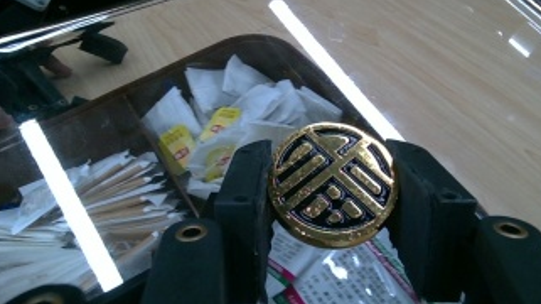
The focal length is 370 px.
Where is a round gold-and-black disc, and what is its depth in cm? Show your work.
Location: (332, 188)
Edges: (332, 124), (332, 247)
Size in pixels = 247 - 124 = 123 px
True size ≈ 3.2 cm
Distance = focal length · true size / size in pixels = 370 · 3.2 / 123 = 9.6 cm
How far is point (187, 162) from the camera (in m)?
0.239
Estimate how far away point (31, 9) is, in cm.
26.8
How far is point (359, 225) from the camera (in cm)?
8.6
